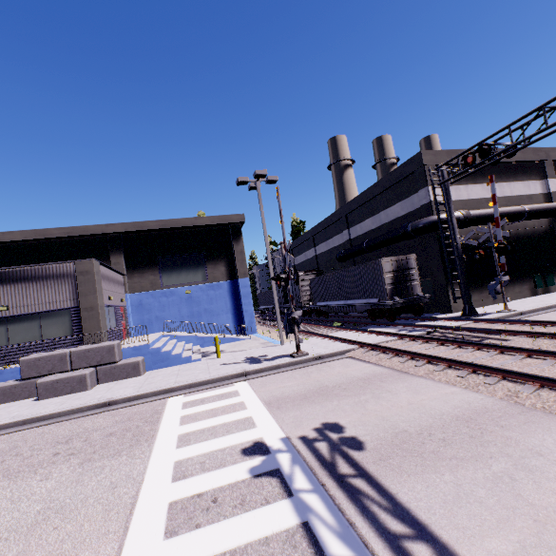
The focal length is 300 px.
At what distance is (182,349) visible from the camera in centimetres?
1771

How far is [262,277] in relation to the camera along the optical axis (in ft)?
255

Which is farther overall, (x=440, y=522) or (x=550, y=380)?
(x=550, y=380)

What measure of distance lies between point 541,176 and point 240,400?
27978 mm

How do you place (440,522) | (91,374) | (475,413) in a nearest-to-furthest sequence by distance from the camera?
(440,522)
(475,413)
(91,374)

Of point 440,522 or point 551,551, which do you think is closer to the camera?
point 551,551

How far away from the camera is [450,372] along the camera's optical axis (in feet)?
28.5

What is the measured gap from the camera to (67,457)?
7192 millimetres

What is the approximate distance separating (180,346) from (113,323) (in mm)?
5048

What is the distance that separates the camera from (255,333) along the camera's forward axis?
2686cm

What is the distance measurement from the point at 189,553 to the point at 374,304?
17.4 meters

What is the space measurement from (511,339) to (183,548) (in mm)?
12393

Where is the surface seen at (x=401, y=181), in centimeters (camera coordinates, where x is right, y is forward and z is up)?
(921, 2284, 722)

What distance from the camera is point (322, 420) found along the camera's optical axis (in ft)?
23.3

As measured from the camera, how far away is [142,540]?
4.12 meters

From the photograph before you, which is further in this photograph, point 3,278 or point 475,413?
point 3,278

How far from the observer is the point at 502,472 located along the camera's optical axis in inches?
173

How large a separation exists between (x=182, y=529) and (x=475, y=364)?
785cm

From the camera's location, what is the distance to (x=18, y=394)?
13.3m

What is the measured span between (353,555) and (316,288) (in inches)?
1007

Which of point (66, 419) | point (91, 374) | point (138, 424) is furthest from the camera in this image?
point (91, 374)

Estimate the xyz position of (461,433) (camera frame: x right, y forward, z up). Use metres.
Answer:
(3.37, 5.61, -2.87)

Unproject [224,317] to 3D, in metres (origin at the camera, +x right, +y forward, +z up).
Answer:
(-4.72, 26.80, -3.55)
